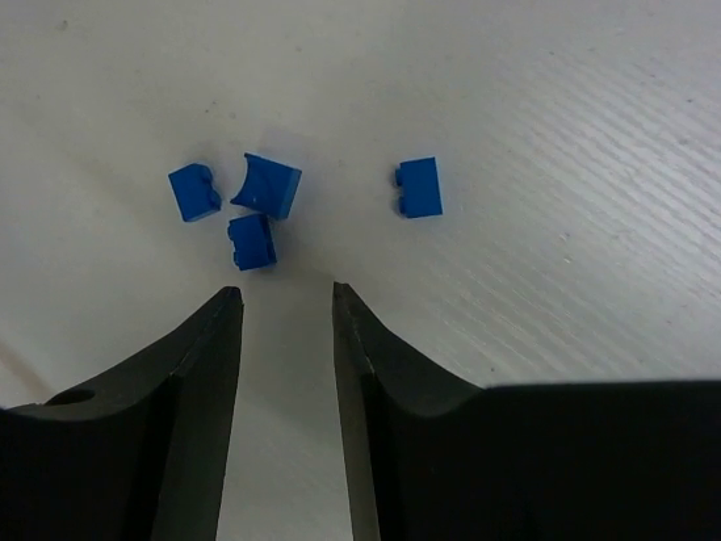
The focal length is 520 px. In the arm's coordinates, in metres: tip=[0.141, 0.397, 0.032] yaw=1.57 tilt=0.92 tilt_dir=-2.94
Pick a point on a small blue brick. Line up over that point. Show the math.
Small blue brick: at (416, 176)
Spot straight below the gripper: (295, 293)
Error right in the picture ≈ 0.038 m
Error up in the picture ≈ 0.033 m
Picture right, in the arm's axes = (cos(yaw), sin(yaw)) = (cos(1.57), sin(1.57)) = (0.001, 1.000)
Picture up, in the arm's axes = (-sin(yaw), cos(yaw)) = (-1.000, 0.001)
Move = error right × picture right + error up × picture up = 0.038 × (0.001, 1.000) + 0.033 × (-1.000, 0.001) = (-0.033, 0.038) m
Goal = tip + move = (0.141, 0.397) + (-0.033, 0.038) = (0.108, 0.435) m
Distance to move = √((-0.033)² + 0.038²) = 0.050 m
Lined up before moving (within 0.02 m)? 0.050 ≥ 0.02, so no
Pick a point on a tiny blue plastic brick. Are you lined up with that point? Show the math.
Tiny blue plastic brick: at (271, 183)
Spot straight below the gripper: (295, 293)
Error right in the picture ≈ -0.005 m
Error up in the picture ≈ 0.034 m
Picture right, in the arm's axes = (cos(yaw), sin(yaw)) = (cos(1.57), sin(1.57)) = (0.001, 1.000)
Picture up, in the arm's axes = (-sin(yaw), cos(yaw)) = (-1.000, 0.001)
Move = error right × picture right + error up × picture up = -0.005 × (0.001, 1.000) + 0.034 × (-1.000, 0.001) = (-0.034, -0.005) m
Goal = tip + move = (0.141, 0.397) + (-0.034, -0.005) = (0.107, 0.392) m
Distance to move = √((-0.034)² + (-0.005)²) = 0.034 m
Lined up (within 0.02 m)? 0.034 ≥ 0.02, so no
